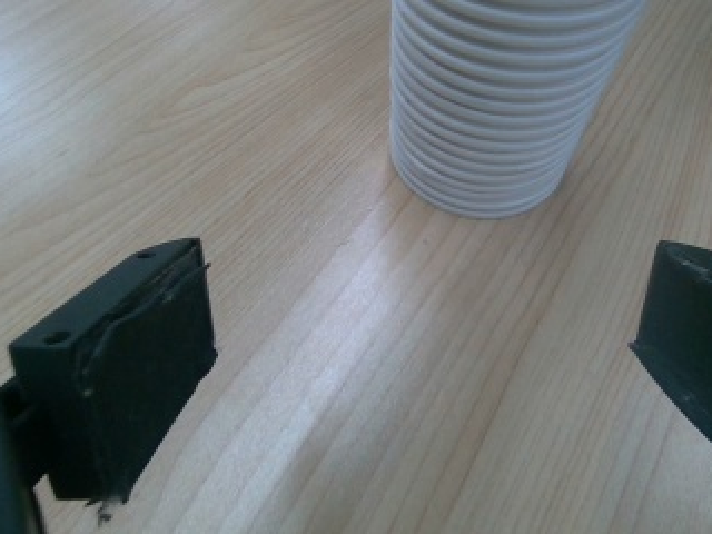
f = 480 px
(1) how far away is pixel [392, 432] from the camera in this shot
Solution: Around 14.6 cm.
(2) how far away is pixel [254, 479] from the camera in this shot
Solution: Around 14.2 cm.
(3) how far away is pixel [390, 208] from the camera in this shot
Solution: Around 18.6 cm.
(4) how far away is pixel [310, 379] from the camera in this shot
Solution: Around 15.5 cm.
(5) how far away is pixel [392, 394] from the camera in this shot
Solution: Around 15.1 cm.
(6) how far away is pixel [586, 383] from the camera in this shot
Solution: Around 14.8 cm.
